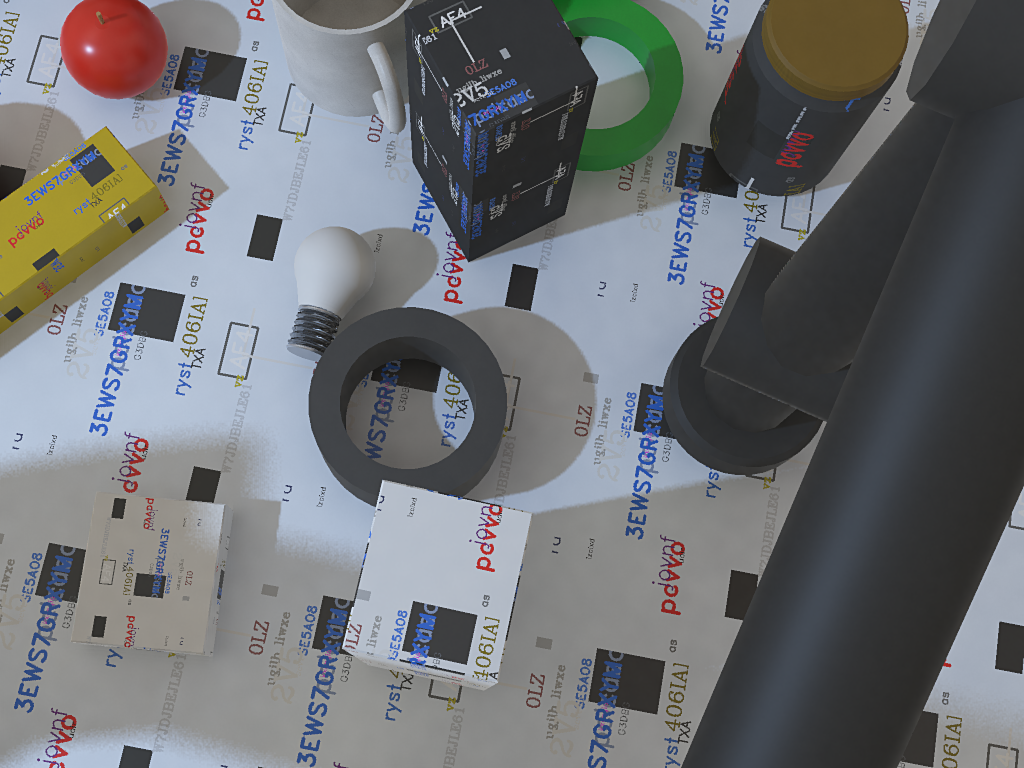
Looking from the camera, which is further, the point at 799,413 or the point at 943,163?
the point at 799,413

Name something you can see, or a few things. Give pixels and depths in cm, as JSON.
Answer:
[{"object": "jar", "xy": [805, 89], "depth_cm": 70.0}, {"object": "box", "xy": [438, 586], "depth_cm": 56.4}]

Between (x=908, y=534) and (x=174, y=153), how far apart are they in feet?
1.963

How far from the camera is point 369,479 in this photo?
0.727 meters

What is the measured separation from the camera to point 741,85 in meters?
0.749

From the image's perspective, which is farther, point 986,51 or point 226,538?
point 226,538

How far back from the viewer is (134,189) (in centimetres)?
77.1

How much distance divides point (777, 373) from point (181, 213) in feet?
1.266

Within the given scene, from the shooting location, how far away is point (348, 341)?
2.445ft

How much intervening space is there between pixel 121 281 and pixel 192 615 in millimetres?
211

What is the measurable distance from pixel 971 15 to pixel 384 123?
520mm

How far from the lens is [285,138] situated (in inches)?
32.46

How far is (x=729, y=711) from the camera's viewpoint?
0.363 m

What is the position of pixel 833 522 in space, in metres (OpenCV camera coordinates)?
(0.085, 0.036, 0.349)

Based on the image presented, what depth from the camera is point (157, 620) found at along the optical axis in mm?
722

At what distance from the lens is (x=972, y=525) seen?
0.341 m

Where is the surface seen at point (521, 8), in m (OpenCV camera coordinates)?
(0.005, -0.184, 0.650)

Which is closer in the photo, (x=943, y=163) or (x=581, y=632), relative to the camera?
(x=943, y=163)
